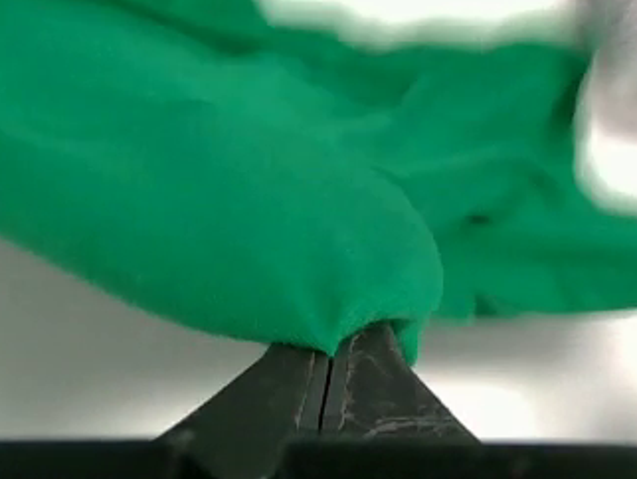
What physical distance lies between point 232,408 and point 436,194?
0.348m

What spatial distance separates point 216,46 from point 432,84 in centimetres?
14.6

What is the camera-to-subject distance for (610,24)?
2.100ft

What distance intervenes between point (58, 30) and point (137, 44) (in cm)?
3.8

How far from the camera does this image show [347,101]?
472mm

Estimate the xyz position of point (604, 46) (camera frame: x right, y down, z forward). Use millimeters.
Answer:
(246, -166, 650)

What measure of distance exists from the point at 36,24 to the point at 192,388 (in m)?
0.203

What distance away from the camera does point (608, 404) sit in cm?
61.7

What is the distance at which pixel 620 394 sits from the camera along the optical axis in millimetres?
626

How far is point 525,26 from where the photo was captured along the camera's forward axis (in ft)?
2.023

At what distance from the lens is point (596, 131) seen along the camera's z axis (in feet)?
2.136

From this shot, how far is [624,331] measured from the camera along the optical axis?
63.9cm

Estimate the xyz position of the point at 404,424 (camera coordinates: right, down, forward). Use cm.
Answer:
(0.9, 2.0, 8.4)

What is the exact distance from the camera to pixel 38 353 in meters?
0.394

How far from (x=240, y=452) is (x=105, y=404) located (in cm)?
35.4

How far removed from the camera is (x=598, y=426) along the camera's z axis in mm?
607

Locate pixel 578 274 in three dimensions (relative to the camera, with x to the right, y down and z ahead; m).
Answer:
(0.142, 0.019, 0.415)

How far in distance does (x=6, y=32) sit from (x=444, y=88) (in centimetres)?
26.6
